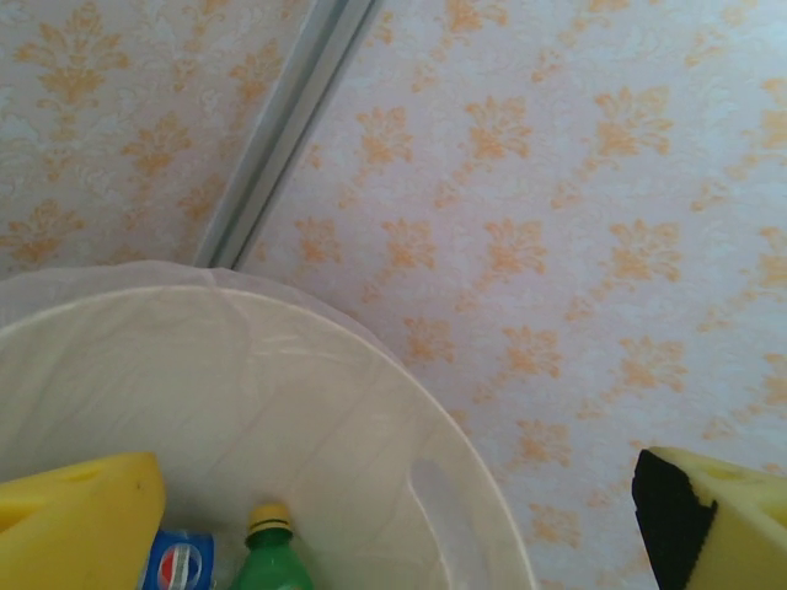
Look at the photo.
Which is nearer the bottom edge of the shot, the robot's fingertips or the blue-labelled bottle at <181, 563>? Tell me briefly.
The blue-labelled bottle at <181, 563> is nearer the bottom of the shot than the robot's fingertips.
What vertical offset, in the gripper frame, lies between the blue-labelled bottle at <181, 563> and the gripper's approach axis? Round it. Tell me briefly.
A correction of 23cm down.
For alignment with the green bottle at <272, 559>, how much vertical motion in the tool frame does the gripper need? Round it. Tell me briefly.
Target offset 22cm down.
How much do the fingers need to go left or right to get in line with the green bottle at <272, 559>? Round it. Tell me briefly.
For the green bottle at <272, 559>: 8cm left.
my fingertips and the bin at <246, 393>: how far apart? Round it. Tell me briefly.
Approximately 23cm.
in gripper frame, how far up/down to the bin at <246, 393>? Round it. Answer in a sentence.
The gripper should go 12cm down.
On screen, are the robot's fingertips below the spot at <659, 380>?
Yes.
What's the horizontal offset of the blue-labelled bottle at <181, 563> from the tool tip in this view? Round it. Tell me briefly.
Looks like 14cm left.
